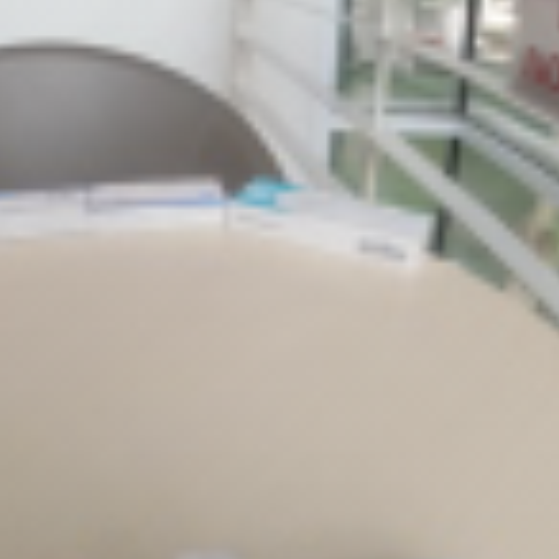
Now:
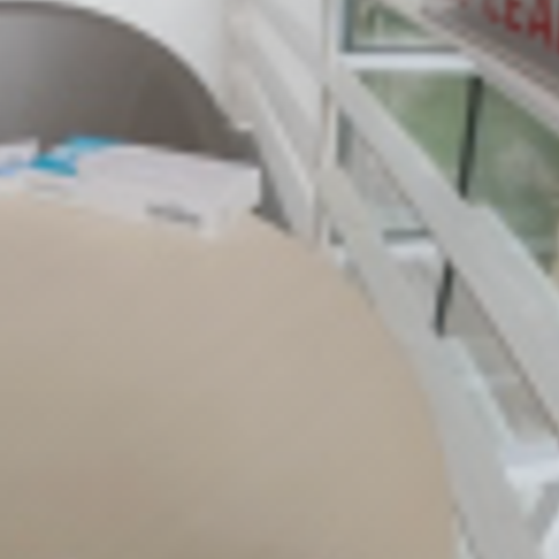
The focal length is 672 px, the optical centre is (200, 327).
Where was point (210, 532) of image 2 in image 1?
[531, 469]
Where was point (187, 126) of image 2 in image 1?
[249, 171]
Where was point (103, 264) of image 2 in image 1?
[339, 287]
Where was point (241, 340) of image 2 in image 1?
[478, 346]
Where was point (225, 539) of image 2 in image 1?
[543, 473]
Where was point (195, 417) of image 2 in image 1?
[479, 398]
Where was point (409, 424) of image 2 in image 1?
out of view
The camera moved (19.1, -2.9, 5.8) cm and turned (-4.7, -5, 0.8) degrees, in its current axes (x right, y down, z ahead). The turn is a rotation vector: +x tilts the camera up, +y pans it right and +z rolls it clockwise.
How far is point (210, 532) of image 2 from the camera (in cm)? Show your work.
In image 1: (531, 469)
Lens distortion: too large to triangulate
Estimated depth ~ 23.7 cm
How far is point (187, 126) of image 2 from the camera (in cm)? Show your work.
In image 1: (249, 171)
Lens distortion: too large to triangulate
Estimated depth ~ 98.1 cm
